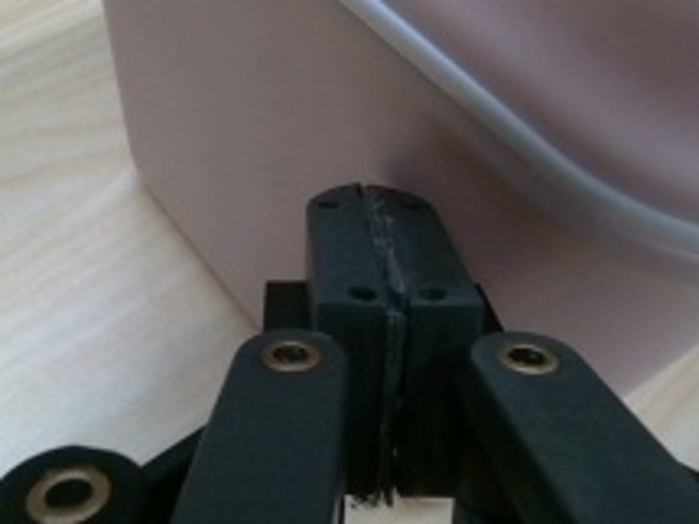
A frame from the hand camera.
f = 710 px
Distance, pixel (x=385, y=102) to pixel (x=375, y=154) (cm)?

~1.0 centimeters.

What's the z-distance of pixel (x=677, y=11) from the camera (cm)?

~7.6 centimeters.

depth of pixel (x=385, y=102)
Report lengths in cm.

~9.1 centimeters.

